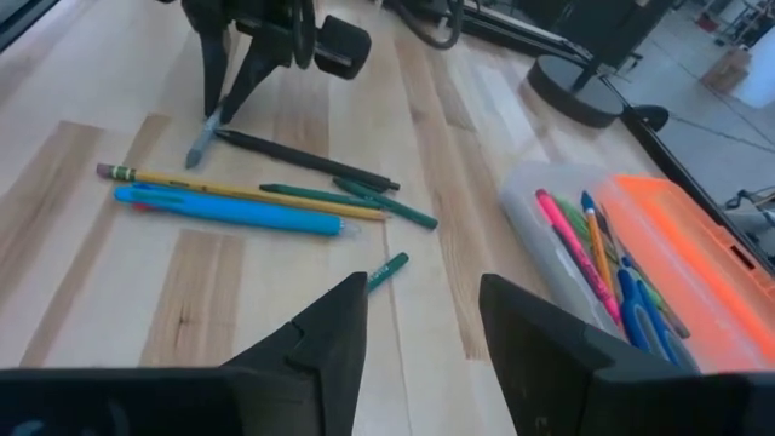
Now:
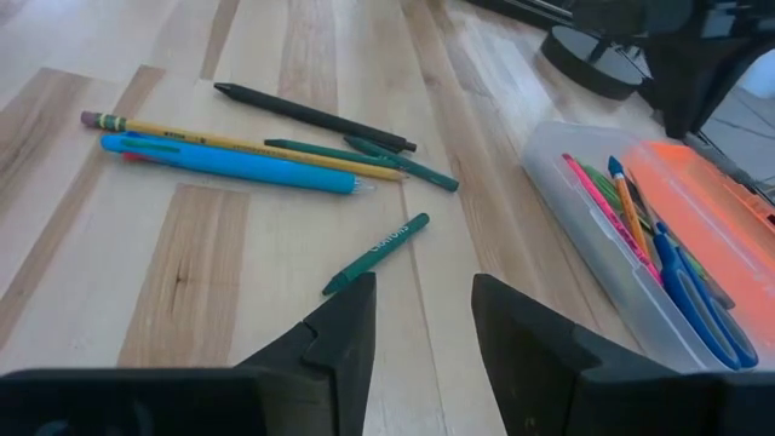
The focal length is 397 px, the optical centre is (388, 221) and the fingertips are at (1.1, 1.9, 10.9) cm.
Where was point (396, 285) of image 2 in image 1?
[375, 322]
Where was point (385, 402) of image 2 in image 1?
[365, 427]
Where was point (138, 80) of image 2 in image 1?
[146, 129]
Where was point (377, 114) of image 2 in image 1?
[364, 153]
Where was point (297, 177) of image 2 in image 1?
[288, 221]
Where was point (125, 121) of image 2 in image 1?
[135, 172]
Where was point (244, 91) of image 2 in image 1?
[241, 137]
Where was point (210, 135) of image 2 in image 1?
[210, 182]
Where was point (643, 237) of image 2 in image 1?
[608, 271]
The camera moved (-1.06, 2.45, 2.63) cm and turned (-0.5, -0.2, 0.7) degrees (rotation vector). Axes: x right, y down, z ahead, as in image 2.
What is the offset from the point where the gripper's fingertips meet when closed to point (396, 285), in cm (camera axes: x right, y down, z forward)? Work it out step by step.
Same point in image 1: (375, 322)
Lens distortion: small
Corrected for the turn = (375, 322) rotated by (0.5, 0.2, -0.7) degrees = (378, 318)
Shift in y = 318 - 285 = 33 px
Pixels from centre = 318 - 221 = 97 px
Depth = (focal length · move down - pixels from centre · move ahead) / shift = (397 · 2.45 - 97 · 2.63) / 33 = (972.65 - 255.11) / 33 = 717.54 / 33 = 21.7 cm
Right of the camera = (x - centre x) · depth / focal length = (396 - 388) · 21.7 / 397 = 0.4 cm
Down from the camera = (y - centre y) · depth / focal length = (285 - 221) · 21.7 / 397 = 3.5 cm
From the fingertips = (right, down, depth) - fingertips = (0.4, 3.5, 21.7) - (1.1, 1.9, 10.9) = (-0.7, 1.6, 10.8) cm
Would the fingertips close on that exact spot? no
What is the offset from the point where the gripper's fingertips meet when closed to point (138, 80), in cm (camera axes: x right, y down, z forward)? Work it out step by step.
Same point in image 1: (146, 129)
Lens distortion: small
Corrected for the turn = (146, 129) rotated by (0.5, 0.2, -0.7) degrees = (146, 128)
Shift in y = 128 - 80 = 48 px
Pixels from centre = 128 - 221 = -93 px
Depth = (focal length · move down - pixels from centre · move ahead) / shift = (397 · 2.45 - (-93) · 2.63) / 48 = (972.65 - (-244.59)) / 48 = 1217.24 / 48 = 25.4 cm
Right of the camera ≈ -16.2 cm
Down from the camera ≈ -9.2 cm
From the fingertips = (right, down, depth) - fingertips = (-16.2, -9.2, 25.4) - (1.1, 1.9, 10.9) = (-17.3, -11.1, 14.5) cm
Would the fingertips close on that exact spot? no
